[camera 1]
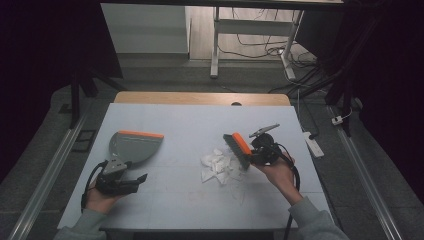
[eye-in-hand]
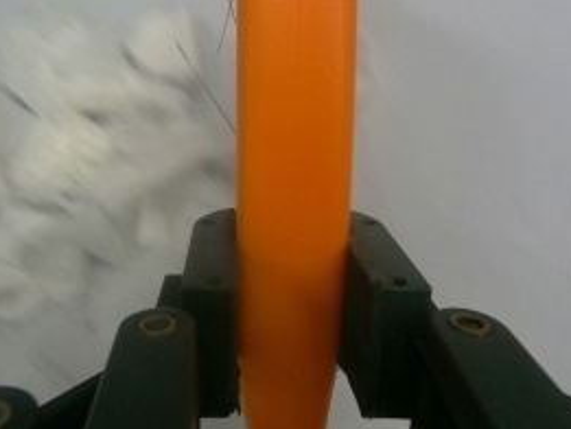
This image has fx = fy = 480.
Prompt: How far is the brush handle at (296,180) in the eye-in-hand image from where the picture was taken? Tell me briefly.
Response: Maybe 87 mm.

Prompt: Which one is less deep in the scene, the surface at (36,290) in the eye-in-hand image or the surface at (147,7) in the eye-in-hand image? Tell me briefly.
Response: The surface at (36,290) in the eye-in-hand image, I think.

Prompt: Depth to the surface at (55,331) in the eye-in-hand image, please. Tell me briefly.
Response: 163 mm, roughly.

